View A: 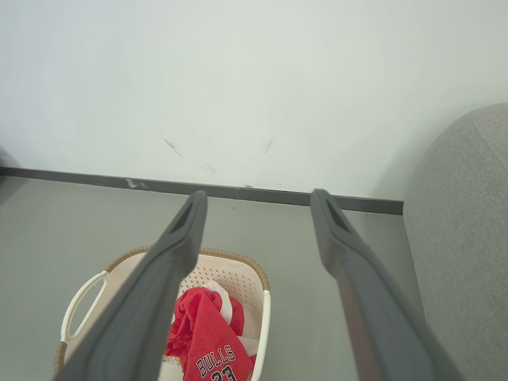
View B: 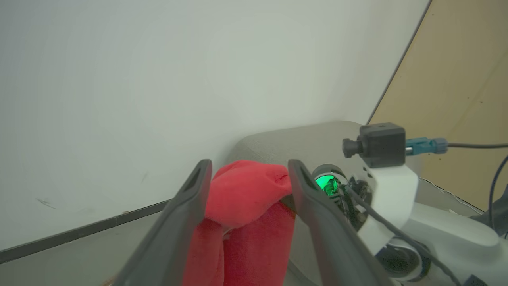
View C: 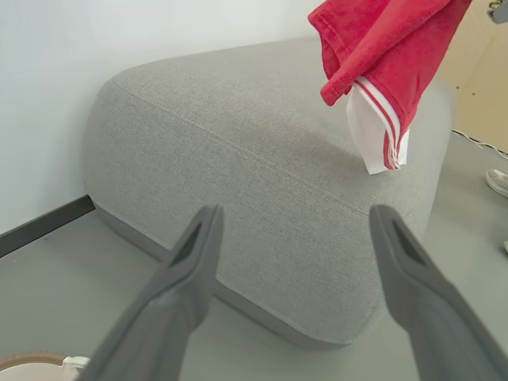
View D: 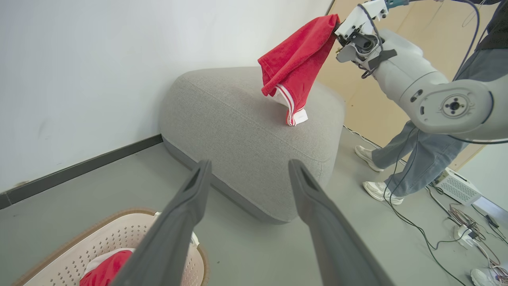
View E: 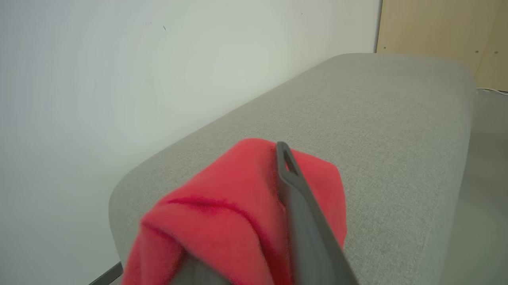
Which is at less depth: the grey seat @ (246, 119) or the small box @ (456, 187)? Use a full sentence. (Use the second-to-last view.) The nearer to the camera, of the grey seat @ (246, 119) and the small box @ (456, 187), is the grey seat.
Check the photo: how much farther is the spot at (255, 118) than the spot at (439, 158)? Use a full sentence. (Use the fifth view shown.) The difference in camera distance, the spot at (255, 118) minus the spot at (439, 158), is 19.0 cm.
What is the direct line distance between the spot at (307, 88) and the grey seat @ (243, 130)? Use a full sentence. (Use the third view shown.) In the real scene, the spot at (307, 88) and the grey seat @ (243, 130) are separated by 18.3 cm, point to point.
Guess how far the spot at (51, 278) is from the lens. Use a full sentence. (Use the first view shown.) From the lens, the spot at (51, 278) is about 61.5 cm away.
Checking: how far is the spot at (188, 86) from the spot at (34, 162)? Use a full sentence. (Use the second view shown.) The spot at (188, 86) and the spot at (34, 162) sit about 40.8 cm from each other.
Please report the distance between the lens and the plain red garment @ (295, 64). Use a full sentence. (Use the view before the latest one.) The plain red garment @ (295, 64) lies at roughly 42.8 cm from the camera.
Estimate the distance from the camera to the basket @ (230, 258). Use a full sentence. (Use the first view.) The basket @ (230, 258) appears at a camera distance of 43.6 cm.
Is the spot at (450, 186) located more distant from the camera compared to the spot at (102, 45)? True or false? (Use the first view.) false
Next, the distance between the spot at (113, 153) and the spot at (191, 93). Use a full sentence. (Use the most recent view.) The spot at (113, 153) and the spot at (191, 93) are 25.1 cm apart.
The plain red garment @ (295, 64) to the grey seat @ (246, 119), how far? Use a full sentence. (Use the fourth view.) The straight-line distance between the plain red garment @ (295, 64) and the grey seat @ (246, 119) is 18.8 cm.
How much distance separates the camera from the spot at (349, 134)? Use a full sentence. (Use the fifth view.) The z-distance from the camera to the spot at (349, 134) is 38.7 cm.
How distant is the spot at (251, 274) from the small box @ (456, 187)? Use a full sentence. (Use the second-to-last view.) Taking depth into account, the small box @ (456, 187) and the spot at (251, 274) are 174.3 cm apart.
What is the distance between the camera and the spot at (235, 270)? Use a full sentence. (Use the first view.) The camera sees the spot at (235, 270) at a depth of 44.1 cm.
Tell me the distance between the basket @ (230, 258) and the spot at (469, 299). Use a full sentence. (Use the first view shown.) The direct distance between the basket @ (230, 258) and the spot at (469, 299) works out to 31.0 cm.
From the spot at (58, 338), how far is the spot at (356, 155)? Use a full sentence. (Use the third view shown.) The spot at (58, 338) and the spot at (356, 155) sit about 50.0 cm from each other.
